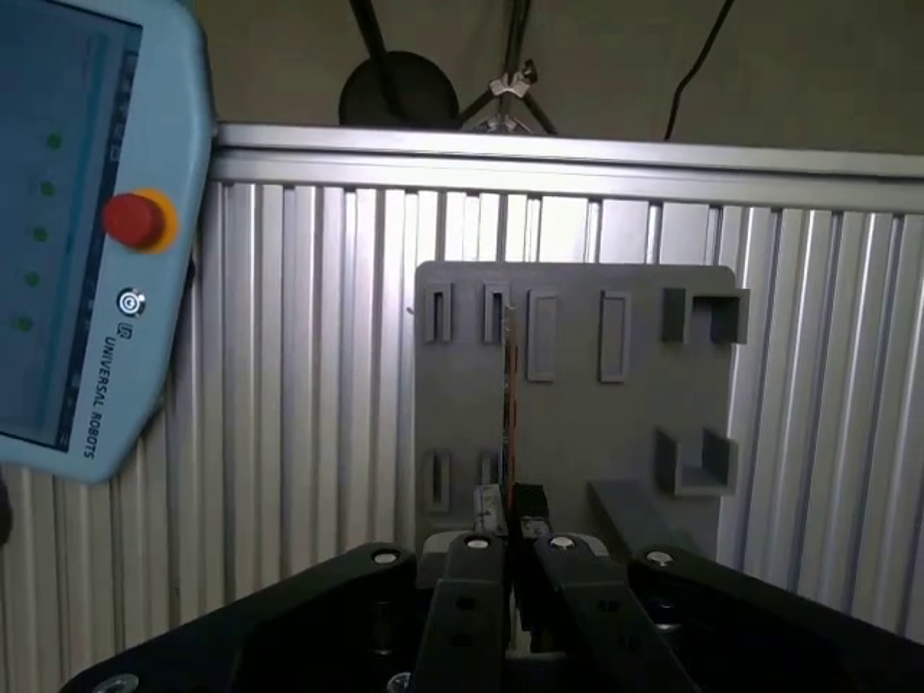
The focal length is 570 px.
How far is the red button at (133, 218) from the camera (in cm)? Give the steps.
True size ≈ 2.8 cm
Opposite edges: (122, 243), (144, 198)
Size in pixels = √((144 − 122)² + (243 − 198)²) = 50 px
Depth = focal length × true size / size in pixels = 570 × 2.8 / 50 = 31.9 cm
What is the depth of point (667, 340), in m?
0.362
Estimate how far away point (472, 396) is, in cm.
37.6
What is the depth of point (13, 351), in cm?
34.9
